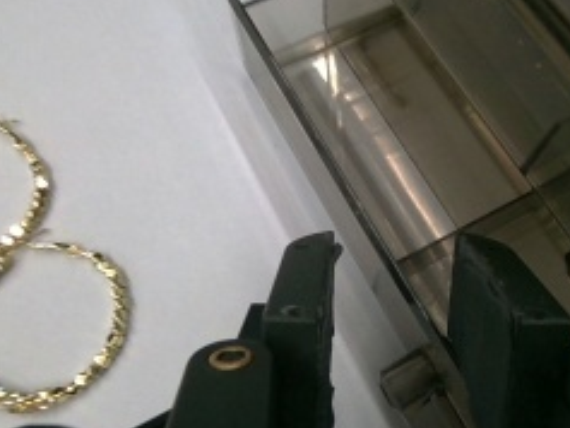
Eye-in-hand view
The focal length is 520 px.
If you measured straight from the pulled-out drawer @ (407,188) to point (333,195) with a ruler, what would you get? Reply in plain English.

roughly 26mm

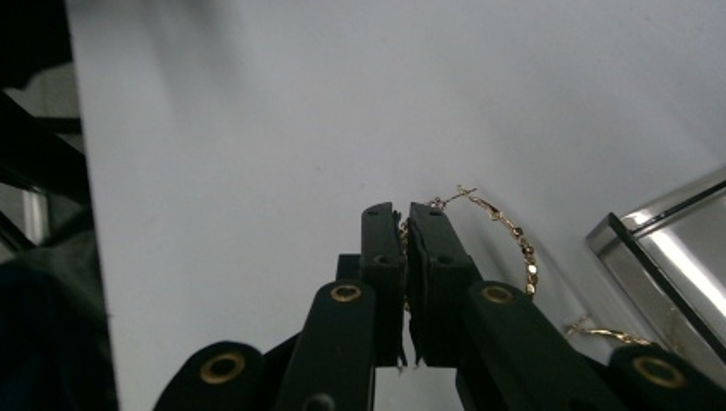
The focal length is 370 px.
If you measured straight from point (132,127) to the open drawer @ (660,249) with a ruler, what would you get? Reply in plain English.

roughly 250mm

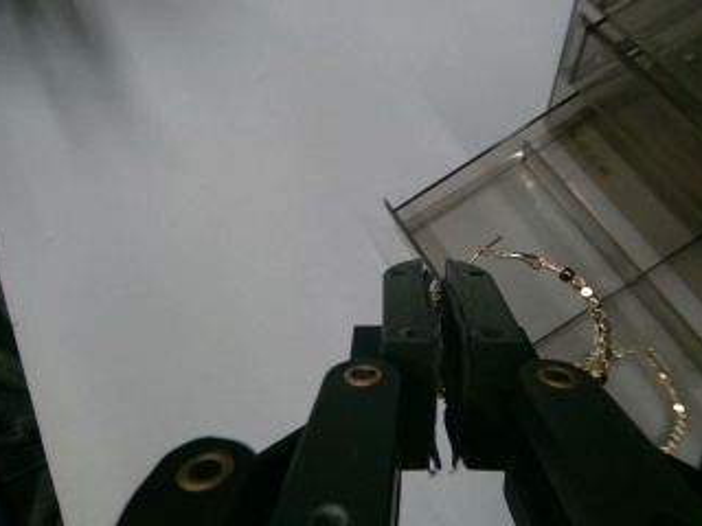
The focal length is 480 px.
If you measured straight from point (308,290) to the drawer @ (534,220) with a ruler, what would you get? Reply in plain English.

roughly 106mm

